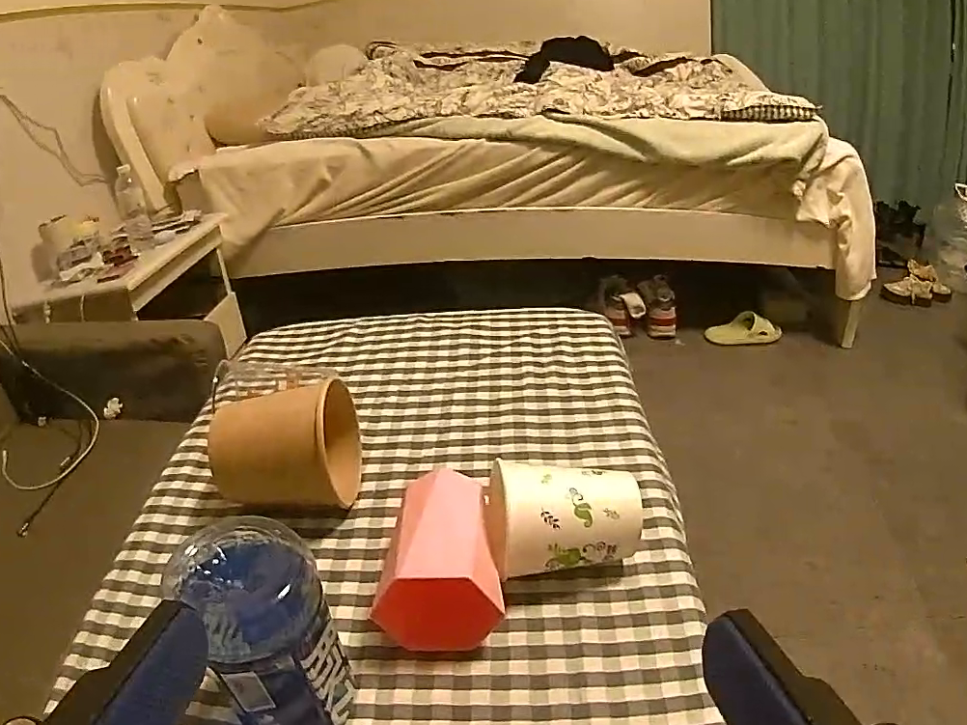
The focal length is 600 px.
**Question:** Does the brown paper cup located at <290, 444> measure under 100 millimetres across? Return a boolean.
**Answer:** True

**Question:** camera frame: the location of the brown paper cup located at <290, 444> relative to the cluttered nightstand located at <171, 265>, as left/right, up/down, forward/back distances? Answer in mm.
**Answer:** 545 millimetres right, 392 millimetres down, 839 millimetres back

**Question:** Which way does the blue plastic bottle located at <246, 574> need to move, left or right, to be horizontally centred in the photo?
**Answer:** Right

